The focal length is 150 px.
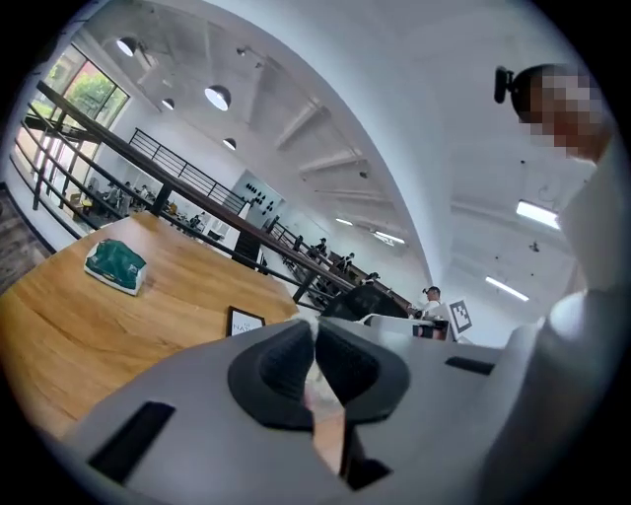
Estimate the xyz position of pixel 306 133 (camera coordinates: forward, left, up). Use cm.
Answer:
(374.5, 20.5, 336.1)

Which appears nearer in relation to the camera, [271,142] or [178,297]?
[178,297]

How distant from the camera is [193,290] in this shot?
423mm

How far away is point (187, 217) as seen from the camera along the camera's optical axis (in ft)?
15.058

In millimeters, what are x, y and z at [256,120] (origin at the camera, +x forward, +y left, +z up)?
(3997, 1927, 4357)

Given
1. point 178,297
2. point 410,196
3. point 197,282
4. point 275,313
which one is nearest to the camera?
point 178,297

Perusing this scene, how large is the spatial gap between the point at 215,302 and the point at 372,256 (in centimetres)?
568.0

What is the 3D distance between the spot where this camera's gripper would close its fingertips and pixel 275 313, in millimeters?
639

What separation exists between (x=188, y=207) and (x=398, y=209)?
21.002 ft

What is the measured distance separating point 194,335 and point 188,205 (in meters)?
6.205

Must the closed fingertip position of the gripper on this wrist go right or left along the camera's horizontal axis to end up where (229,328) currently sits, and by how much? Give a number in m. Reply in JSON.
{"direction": "left", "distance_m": 0.267}

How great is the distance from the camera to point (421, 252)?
93.81 inches

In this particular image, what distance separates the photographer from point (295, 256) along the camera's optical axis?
1.171 m

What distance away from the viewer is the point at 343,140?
3.223 metres

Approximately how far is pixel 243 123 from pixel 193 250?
6.110m

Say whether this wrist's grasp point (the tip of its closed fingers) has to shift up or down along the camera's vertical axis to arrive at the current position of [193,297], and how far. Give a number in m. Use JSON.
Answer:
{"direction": "down", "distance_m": 0.110}

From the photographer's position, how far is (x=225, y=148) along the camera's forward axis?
15.096 feet

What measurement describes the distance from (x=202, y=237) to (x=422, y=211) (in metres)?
2.577

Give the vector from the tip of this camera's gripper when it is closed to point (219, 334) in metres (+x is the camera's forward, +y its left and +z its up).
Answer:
(0.245, 0.281, -0.201)

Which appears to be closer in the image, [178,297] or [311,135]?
[178,297]

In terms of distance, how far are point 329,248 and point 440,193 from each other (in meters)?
4.724

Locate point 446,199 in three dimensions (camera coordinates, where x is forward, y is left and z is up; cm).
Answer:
(223.4, -256.7, 92.9)

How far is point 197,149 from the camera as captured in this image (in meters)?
4.126

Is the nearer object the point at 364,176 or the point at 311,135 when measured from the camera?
the point at 364,176

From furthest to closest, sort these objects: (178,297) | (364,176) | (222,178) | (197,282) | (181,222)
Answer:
(222,178) → (364,176) → (181,222) → (197,282) → (178,297)

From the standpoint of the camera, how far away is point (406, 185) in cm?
149.6

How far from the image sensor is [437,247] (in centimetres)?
265.2
